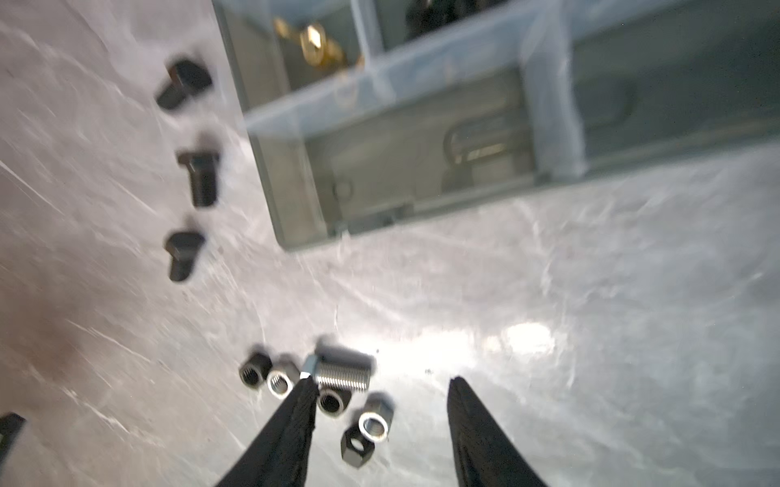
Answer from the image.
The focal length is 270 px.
- Let's figure out how wide the small silver nut at (375, 420) is. Give it in centimetres.
- It's about 2.3 cm across.
- Find the depth of the black nut at (256, 369). Give it in centimetres.
- That's 22.4 cm.
- Estimate depth: the silver bolt at (345, 378). Give it in centimetres.
- 20.2 cm from the camera.
